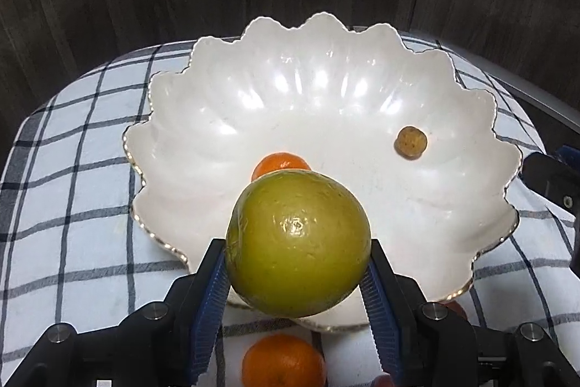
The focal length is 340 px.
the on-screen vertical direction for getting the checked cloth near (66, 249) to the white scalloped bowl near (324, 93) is up
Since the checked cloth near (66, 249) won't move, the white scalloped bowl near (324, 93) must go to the left in the image to meet it.
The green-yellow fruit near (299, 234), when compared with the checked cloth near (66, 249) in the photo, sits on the right.
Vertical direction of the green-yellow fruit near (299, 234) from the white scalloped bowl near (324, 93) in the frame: down
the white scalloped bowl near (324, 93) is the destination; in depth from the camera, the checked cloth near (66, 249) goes farther
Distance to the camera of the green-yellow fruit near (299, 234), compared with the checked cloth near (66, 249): closer.
